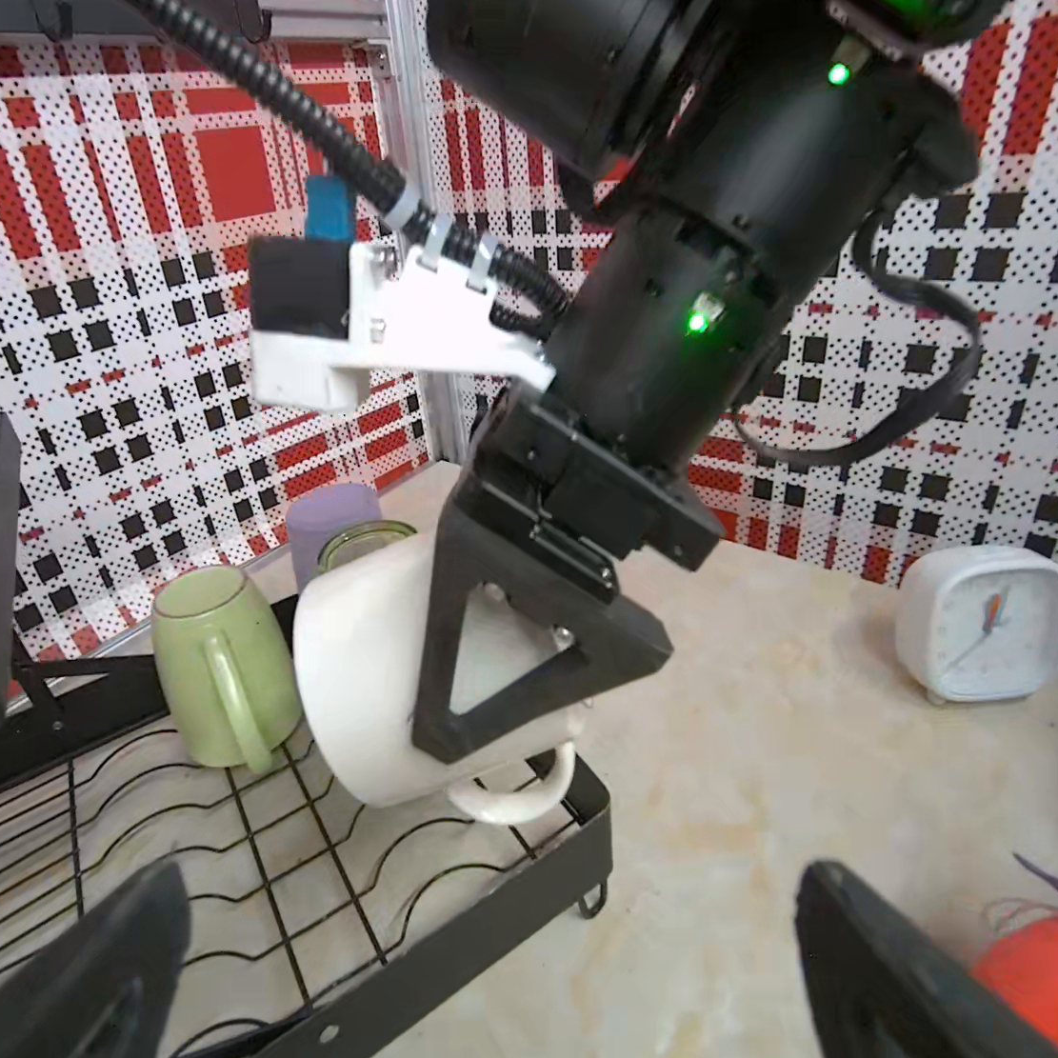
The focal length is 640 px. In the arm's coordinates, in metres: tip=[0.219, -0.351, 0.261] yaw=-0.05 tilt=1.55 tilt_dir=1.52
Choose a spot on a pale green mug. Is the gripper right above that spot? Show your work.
Pale green mug: at (220, 684)
Where the gripper would land: below the image
Error right in the image ≈ -0.171 m
Error up in the image ≈ 0.233 m
Image right, in the arm's axes = (cos(yaw), sin(yaw)) = (cos(-0.05), sin(-0.05)) = (0.999, -0.050)
Image up, in the arm's axes = (-sin(yaw), cos(yaw)) = (0.050, 0.999)
Move = error right × image right + error up × image up = -0.171 × (0.999, -0.050) + 0.233 × (0.050, 0.999) = (-0.159, 0.241) m
New position = tip + move = (0.219, -0.351) + (-0.159, 0.241) = (0.060, -0.110) m
Distance to move = √((-0.159)² + 0.241²) = 0.289 m
Lined up (within 0.02 m)? 0.289 ≥ 0.02, so no
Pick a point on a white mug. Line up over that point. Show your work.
White mug: at (362, 684)
Where the gripper would land: below the image
Error right in the image ≈ -0.043 m
Error up in the image ≈ 0.097 m
Image right, in the arm's axes = (cos(yaw), sin(yaw)) = (cos(-0.05), sin(-0.05)) = (0.999, -0.050)
Image up, in the arm's axes = (-sin(yaw), cos(yaw)) = (0.050, 0.999)
Move = error right × image right + error up × image up = -0.043 × (0.999, -0.050) + 0.097 × (0.050, 0.999) = (-0.038, 0.099) m
New position = tip + move = (0.219, -0.351) + (-0.038, 0.099) = (0.181, -0.252) m
Distance to move = √((-0.038)² + 0.099²) = 0.106 m
Lined up before moving (within 0.02 m)? 0.106 ≥ 0.02, so no
